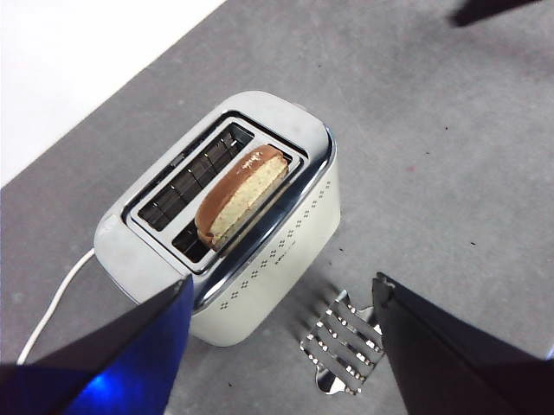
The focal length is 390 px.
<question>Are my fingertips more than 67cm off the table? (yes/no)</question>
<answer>No</answer>
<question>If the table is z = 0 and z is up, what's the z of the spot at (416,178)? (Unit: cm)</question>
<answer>0.0cm</answer>
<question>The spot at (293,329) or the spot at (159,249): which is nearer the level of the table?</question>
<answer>The spot at (293,329)</answer>
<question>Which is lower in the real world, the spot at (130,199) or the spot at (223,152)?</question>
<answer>The spot at (223,152)</answer>
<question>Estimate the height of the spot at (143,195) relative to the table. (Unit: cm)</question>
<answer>17.8cm</answer>
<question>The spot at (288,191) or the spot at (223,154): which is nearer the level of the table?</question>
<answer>The spot at (223,154)</answer>
